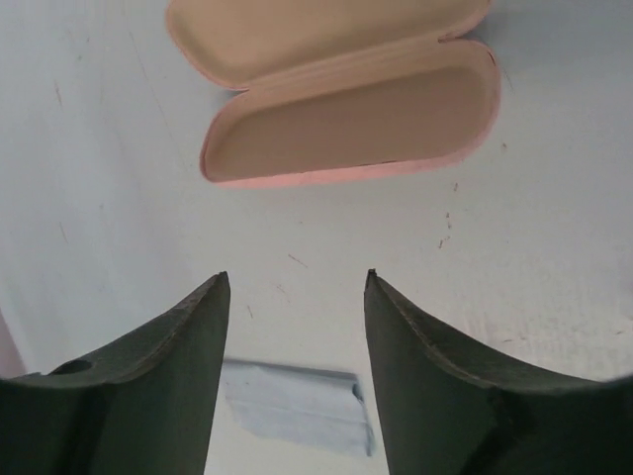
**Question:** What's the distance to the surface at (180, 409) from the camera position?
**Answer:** 8.8 centimeters.

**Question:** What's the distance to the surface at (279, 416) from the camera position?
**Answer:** 34.0 centimeters.

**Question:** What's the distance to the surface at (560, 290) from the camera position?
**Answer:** 20.6 centimeters.

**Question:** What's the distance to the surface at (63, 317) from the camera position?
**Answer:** 48.2 centimeters.

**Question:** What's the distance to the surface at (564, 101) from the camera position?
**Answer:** 18.2 centimeters.

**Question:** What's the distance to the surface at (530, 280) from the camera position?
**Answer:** 21.1 centimeters.

